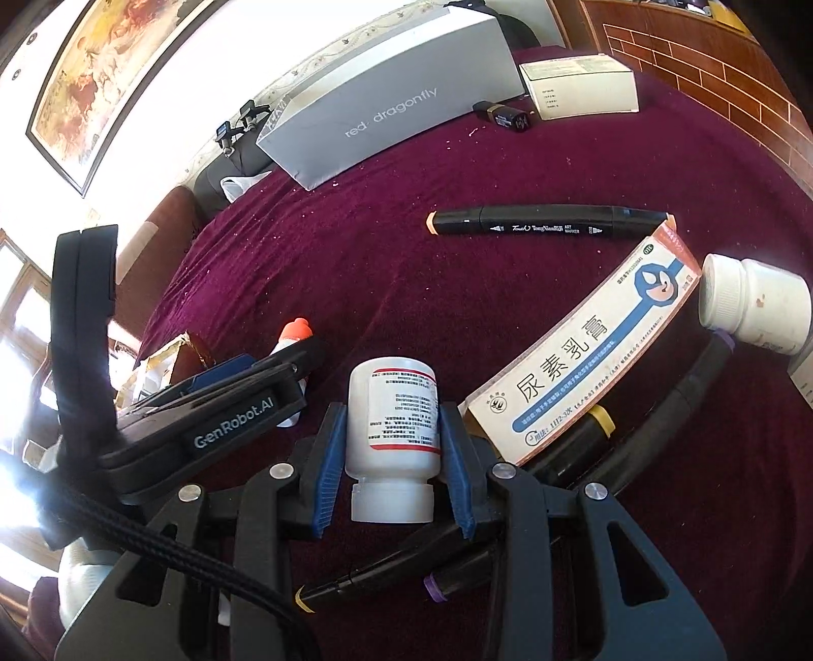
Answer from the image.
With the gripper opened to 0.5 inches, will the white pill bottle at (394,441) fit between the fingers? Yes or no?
no

